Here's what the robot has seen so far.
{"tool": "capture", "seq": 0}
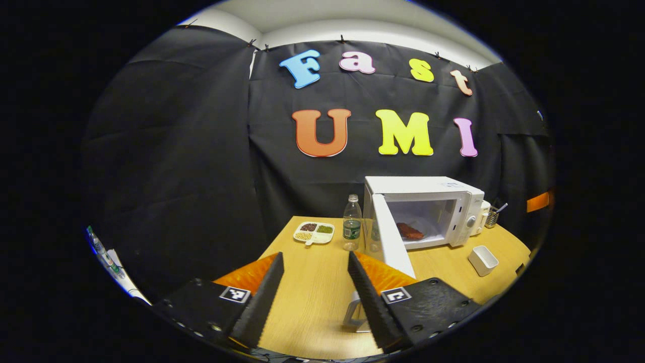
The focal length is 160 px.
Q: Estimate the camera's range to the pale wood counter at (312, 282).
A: Seen from the camera, the pale wood counter at (312, 282) lies at a depth of 368 mm.
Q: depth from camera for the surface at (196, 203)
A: The surface at (196, 203) appears at a camera distance of 549 mm.
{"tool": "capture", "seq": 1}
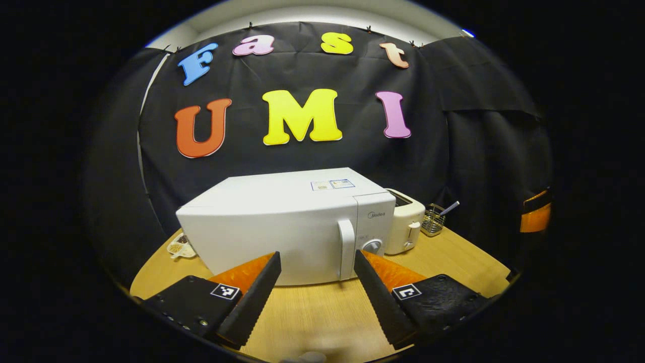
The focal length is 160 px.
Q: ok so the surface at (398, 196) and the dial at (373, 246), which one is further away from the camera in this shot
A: Comparing the dial at (373, 246) and the surface at (398, 196), the more distant object is the surface at (398, 196).
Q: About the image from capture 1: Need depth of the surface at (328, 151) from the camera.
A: The camera is separated from the surface at (328, 151) by 713 mm.
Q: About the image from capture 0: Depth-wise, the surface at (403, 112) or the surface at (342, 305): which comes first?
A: The surface at (403, 112) and the surface at (342, 305) differ in depth, and the closer of them is the surface at (342, 305).
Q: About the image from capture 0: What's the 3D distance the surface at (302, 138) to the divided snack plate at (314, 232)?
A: The distance of the surface at (302, 138) from the divided snack plate at (314, 232) is about 537 mm.
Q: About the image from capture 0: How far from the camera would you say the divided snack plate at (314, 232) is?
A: From where the picture was taken, the divided snack plate at (314, 232) is about 624 mm away.
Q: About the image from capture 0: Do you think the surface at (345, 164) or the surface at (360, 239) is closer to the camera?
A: Of the surface at (345, 164) and the surface at (360, 239), the shallower in depth is the surface at (360, 239).
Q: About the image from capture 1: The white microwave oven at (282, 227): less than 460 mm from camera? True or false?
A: true
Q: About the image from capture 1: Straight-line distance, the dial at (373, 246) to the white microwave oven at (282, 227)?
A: Taking depth into account, the dial at (373, 246) and the white microwave oven at (282, 227) are 174 mm apart.
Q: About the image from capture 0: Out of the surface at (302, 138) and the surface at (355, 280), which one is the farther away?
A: Between the surface at (302, 138) and the surface at (355, 280), the more distant from the lens is the surface at (302, 138).
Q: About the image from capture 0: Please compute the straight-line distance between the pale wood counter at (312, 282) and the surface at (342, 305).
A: The pale wood counter at (312, 282) and the surface at (342, 305) are 119 mm apart.
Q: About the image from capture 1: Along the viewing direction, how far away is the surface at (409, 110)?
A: As far as I can tell, the surface at (409, 110) is 705 mm from the camera.
